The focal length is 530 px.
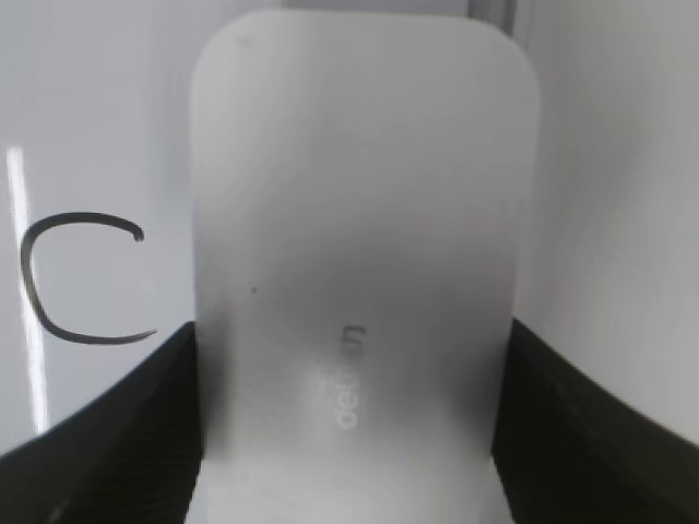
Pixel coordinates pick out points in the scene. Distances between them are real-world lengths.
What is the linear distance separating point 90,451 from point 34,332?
13.4 cm

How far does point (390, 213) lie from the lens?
0.105 meters

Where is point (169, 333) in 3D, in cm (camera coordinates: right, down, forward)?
(-6.2, 3.1, 18.2)

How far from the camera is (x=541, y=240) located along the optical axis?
0.177 meters

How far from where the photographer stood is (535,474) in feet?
0.302

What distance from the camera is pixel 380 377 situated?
4.46 inches

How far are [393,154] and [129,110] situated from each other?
0.103m

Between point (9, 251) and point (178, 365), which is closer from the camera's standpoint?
point (178, 365)

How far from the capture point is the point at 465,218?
10.6cm

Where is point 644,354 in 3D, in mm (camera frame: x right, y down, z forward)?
(100, 38, 185)

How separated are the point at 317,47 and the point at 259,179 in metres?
0.026

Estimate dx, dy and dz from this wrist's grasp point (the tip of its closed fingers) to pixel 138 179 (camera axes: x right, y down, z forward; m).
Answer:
(-0.066, -0.045, 0.049)

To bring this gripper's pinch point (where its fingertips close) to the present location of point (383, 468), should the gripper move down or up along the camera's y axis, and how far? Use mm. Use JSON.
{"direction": "down", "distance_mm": 25}

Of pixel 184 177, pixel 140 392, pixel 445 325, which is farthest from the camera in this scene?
pixel 184 177

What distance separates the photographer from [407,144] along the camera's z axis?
10.2 cm

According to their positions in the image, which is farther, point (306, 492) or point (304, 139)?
point (306, 492)

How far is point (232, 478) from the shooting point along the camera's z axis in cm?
11.7

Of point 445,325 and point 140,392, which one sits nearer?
point 140,392

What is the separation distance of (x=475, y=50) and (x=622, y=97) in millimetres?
92

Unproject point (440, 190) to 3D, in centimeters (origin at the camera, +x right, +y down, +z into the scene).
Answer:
(1.7, -1.0, 10.4)

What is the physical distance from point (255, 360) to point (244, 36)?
6.3cm

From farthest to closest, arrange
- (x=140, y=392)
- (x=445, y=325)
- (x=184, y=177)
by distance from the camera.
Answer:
(x=184, y=177) → (x=445, y=325) → (x=140, y=392)

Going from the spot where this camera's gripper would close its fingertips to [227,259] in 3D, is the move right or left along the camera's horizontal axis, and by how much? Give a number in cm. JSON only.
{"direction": "left", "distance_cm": 2.3}

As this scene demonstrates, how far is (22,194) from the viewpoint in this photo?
173 mm

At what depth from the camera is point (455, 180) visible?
0.104m

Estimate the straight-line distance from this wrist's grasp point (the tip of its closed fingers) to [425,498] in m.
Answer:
0.038

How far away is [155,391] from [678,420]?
7.23 inches
